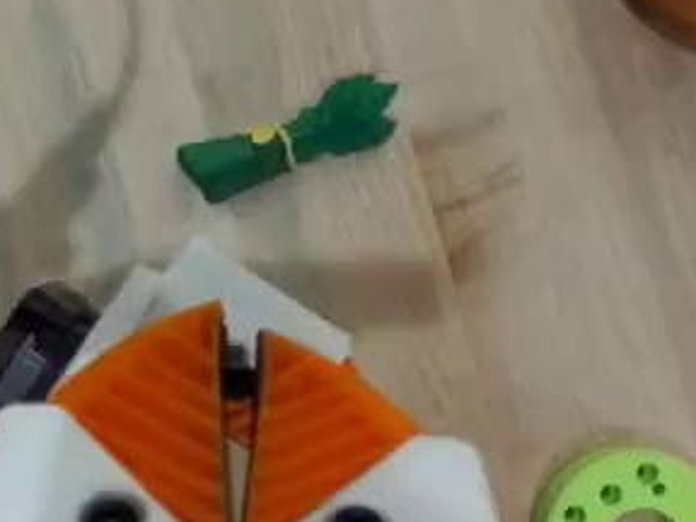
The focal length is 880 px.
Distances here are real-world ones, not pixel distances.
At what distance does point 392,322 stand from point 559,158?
0.112 m

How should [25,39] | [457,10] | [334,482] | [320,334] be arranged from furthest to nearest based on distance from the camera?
[457,10] > [25,39] > [320,334] > [334,482]

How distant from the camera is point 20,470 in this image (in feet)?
0.445

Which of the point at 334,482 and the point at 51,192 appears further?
the point at 51,192

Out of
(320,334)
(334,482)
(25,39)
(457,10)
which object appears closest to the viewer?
(334,482)

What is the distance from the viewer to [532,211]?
0.440m

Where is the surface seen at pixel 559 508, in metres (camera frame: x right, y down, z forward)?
(0.094, 0.113, 0.419)

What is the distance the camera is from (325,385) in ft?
0.558

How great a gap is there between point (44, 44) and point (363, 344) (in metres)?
0.206

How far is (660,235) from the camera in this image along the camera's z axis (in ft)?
1.482

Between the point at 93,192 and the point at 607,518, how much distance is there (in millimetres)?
279

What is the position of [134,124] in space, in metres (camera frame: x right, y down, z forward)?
(-0.100, -0.064, 0.407)

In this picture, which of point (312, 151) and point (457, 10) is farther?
point (457, 10)

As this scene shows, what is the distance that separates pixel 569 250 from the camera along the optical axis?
44.3 centimetres

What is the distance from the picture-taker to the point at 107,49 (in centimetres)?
40.5

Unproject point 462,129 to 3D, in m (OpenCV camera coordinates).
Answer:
(0.053, -0.063, 0.435)

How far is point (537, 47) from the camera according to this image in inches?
17.44

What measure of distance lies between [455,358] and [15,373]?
0.854ft

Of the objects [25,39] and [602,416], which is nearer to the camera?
[25,39]

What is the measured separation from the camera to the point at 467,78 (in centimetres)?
43.6

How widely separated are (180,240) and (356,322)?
0.092m

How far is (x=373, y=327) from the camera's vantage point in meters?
0.425
